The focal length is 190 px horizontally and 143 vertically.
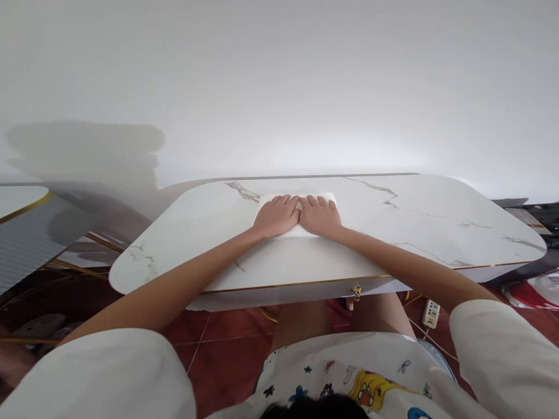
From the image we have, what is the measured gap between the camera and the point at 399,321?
16.11 inches

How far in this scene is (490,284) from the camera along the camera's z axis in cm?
89.2

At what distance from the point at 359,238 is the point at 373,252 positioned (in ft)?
0.123

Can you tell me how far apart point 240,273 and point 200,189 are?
374 mm

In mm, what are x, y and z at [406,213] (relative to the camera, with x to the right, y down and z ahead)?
(305, 12, 390)

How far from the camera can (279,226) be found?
0.370 metres

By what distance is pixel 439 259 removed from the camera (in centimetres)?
27.3

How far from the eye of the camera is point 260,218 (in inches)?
15.81

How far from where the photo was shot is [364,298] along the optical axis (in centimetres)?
48.3

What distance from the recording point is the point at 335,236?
31.5cm

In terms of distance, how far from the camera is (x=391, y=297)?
1.511ft

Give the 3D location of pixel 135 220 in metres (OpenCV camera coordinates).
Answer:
(-0.579, 0.061, 1.019)

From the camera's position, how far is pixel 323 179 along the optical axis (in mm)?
568

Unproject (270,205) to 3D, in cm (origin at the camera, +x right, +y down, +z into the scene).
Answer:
(-1.5, -1.0, 43.0)
